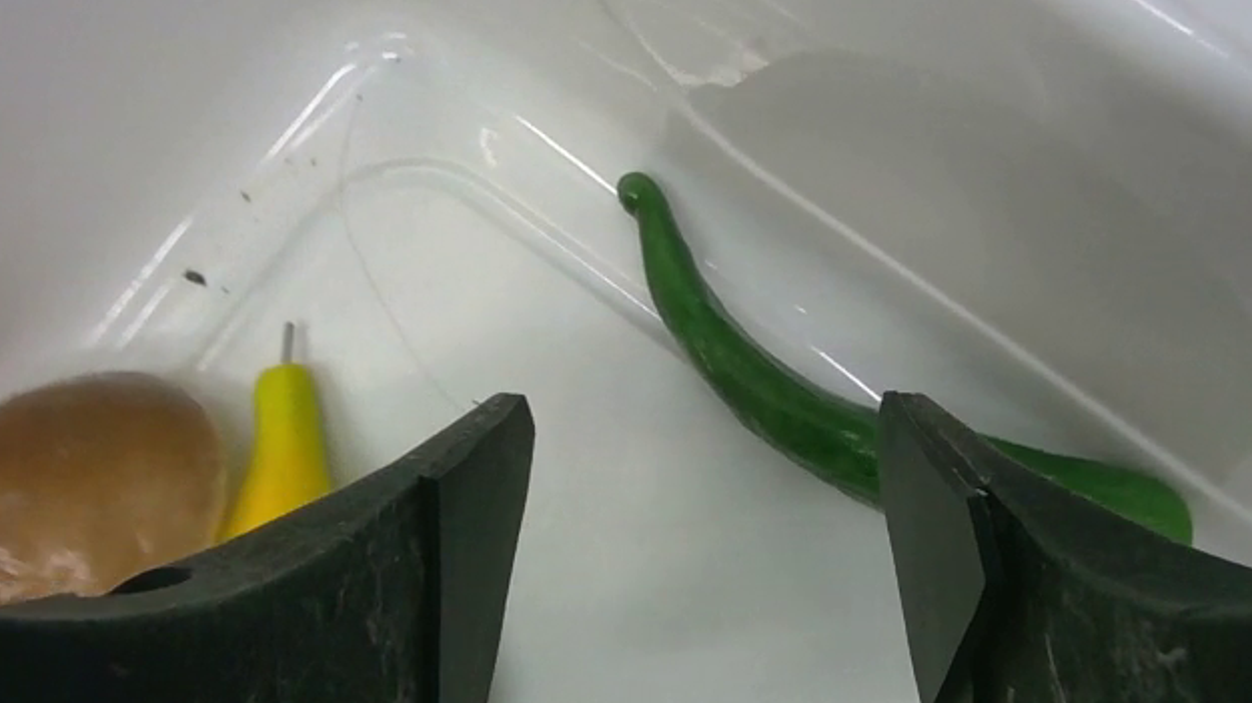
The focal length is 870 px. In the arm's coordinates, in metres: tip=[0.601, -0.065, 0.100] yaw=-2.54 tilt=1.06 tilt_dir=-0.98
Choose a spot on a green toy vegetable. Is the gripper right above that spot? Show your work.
Green toy vegetable: at (812, 425)
Spot straight below the gripper: (714, 427)
Offset right in the picture ≈ 0.023 m
Offset up in the picture ≈ 0.000 m
Picture right, in the arm's axes = (cos(yaw), sin(yaw)) = (cos(-2.54), sin(-2.54)) = (-0.824, -0.566)
Picture up, in the arm's axes = (-sin(yaw), cos(yaw)) = (0.566, -0.824)
Move = offset right * picture right + offset up * picture up = 0.023 * (-0.824, -0.566) + 0.000 * (0.566, -0.824) = (-0.019, -0.013) m
Target = tip + move = (0.601, -0.065) + (-0.019, -0.013) = (0.582, -0.078) m
Distance to move = sqrt((-0.019)^2 + (-0.013)^2) = 0.023 m
Lined up (within 0.02 m)? 0.023 >= 0.02, so no
